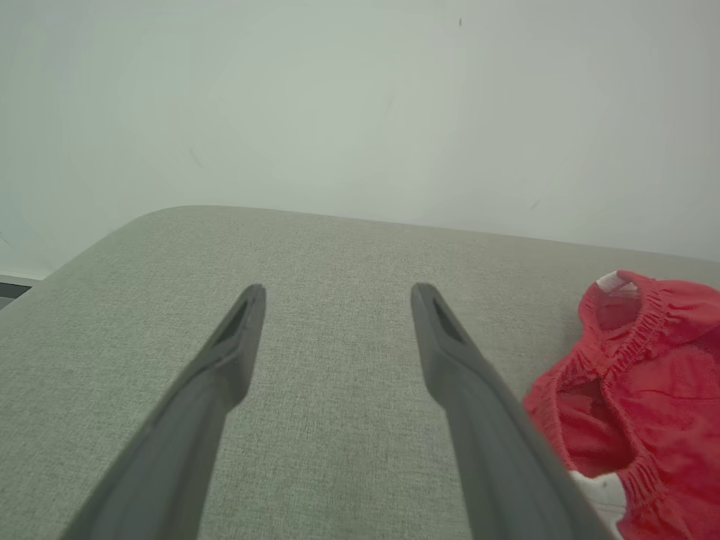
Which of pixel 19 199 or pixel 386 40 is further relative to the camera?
pixel 19 199

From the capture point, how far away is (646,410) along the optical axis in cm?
22.1

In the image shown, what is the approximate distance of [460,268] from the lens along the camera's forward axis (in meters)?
0.37

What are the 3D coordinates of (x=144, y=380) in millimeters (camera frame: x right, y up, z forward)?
(-138, -71, 218)

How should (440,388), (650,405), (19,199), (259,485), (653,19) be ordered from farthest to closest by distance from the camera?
(19,199)
(653,19)
(650,405)
(259,485)
(440,388)

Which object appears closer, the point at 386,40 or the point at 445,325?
the point at 445,325

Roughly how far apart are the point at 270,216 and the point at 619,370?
38.2 centimetres

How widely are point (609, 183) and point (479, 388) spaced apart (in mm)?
676

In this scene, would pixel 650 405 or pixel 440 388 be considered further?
pixel 650 405

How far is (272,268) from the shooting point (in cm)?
33.7

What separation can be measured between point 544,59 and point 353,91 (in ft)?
0.90

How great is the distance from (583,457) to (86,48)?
0.79 m

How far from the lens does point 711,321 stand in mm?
246

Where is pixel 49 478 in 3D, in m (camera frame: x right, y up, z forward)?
(-0.158, -0.106, 0.163)

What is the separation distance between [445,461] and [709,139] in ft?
2.28

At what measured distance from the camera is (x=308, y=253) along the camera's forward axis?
365 mm

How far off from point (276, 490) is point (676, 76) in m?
0.73

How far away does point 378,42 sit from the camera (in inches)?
20.92

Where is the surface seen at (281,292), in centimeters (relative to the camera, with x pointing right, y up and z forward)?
(-6.6, -1.9, 30.4)

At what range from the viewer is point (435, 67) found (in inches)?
21.42

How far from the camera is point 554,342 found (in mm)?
282

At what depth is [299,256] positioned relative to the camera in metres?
0.36

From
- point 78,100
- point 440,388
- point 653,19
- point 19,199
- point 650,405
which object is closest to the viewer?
point 440,388
